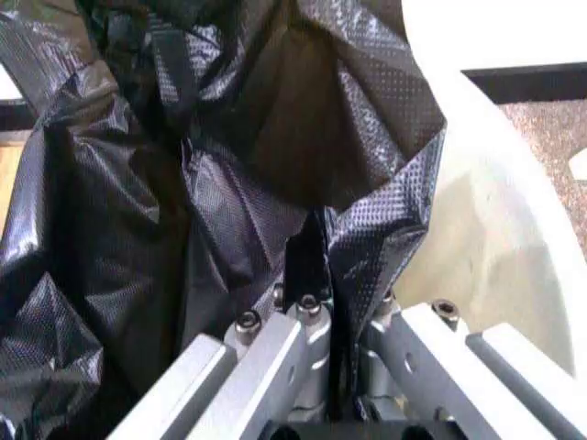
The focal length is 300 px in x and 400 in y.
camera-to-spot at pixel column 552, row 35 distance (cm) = 38.7
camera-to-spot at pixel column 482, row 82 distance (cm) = 44.3
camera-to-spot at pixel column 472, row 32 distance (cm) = 38.9
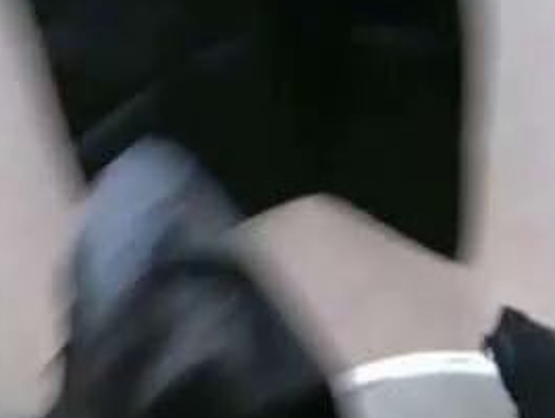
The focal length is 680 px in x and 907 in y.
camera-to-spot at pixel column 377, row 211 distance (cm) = 48.7
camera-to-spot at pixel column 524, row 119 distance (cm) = 51.9
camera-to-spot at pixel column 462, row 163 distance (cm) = 44.2
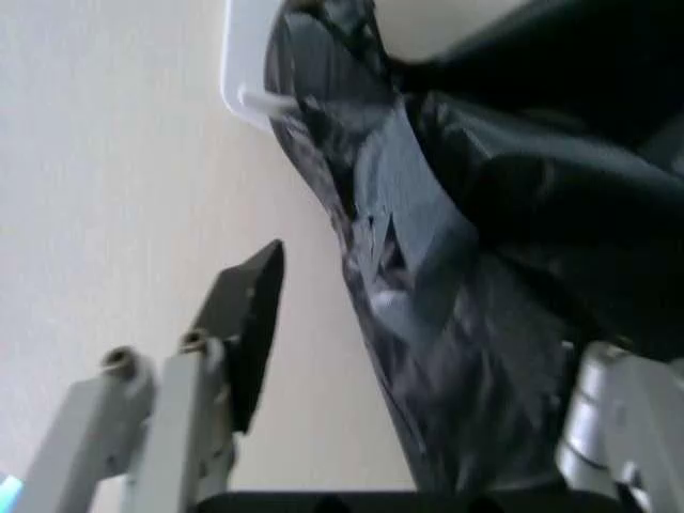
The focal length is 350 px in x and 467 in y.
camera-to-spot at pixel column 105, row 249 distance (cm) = 26.1
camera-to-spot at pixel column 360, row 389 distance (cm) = 25.7
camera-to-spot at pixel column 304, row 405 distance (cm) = 28.5
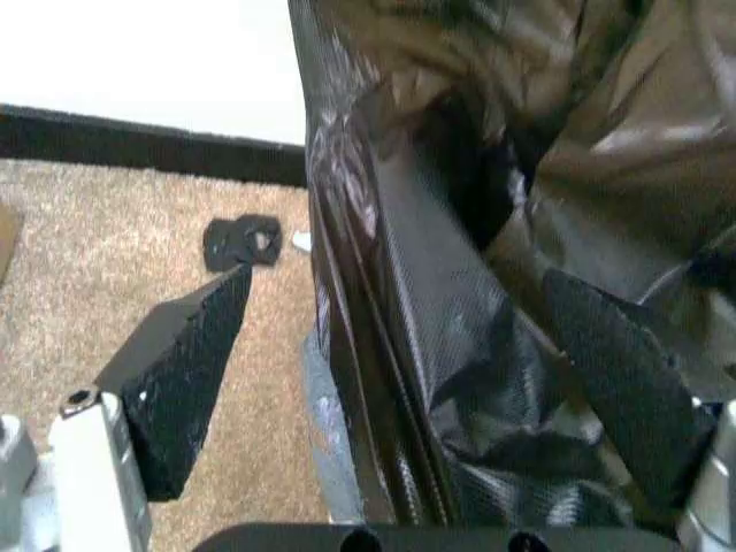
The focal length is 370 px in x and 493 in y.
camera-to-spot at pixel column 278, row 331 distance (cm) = 40.4
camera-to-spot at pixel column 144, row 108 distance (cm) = 40.1
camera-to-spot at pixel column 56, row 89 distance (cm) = 37.4
